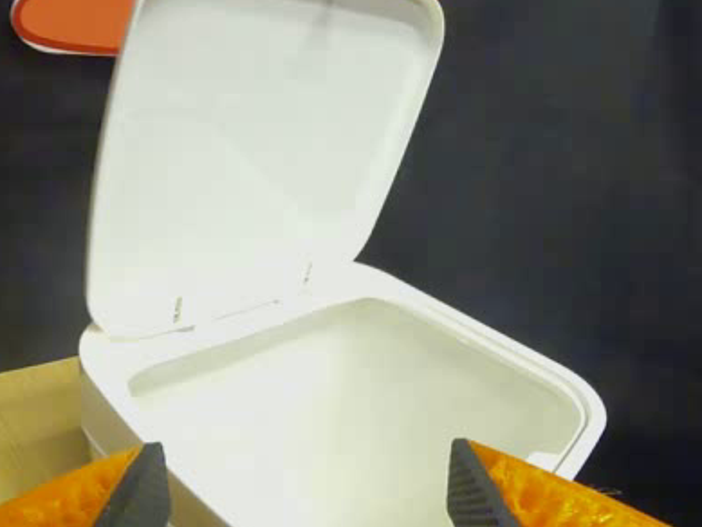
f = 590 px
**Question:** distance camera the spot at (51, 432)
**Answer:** Around 479 mm

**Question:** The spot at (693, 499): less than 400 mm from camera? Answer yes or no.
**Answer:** No

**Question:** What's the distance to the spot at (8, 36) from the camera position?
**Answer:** Around 299 mm

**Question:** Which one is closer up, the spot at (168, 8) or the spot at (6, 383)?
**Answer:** The spot at (168, 8)

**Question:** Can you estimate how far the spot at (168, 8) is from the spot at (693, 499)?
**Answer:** Around 1192 mm

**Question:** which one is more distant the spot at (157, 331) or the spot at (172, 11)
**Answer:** The spot at (157, 331)

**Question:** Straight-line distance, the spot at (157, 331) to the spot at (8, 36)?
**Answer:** Around 242 mm

